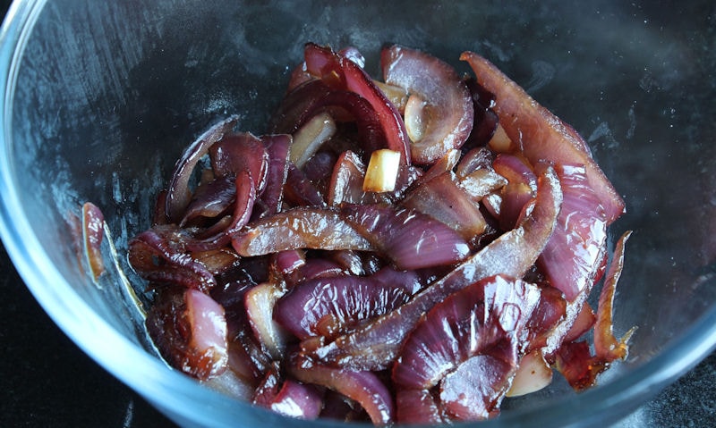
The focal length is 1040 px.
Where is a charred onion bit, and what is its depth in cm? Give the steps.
Pixel: (471, 271)
Opposite edges: (336, 365), (560, 205)
Apparent size = √((560 − 336)² + (365 − 205)²) = 275 px
Physical size ≈ 5.9 cm
Distance = focal length × physical size / apparent size = 1040 × 5.9 / 275 = 22.3 cm
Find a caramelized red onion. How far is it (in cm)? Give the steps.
Pixel: (542, 132)
Opposite edges: (462, 55), (623, 211)
Apparent size = √((623 − 462)² + (211 − 55)²) = 224 px
Physical size ≈ 5.5 cm
Distance = focal length × physical size / apparent size = 1040 × 5.5 / 224 = 25.5 cm
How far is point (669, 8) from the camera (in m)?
0.264
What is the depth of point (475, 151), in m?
0.262
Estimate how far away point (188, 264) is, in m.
0.232
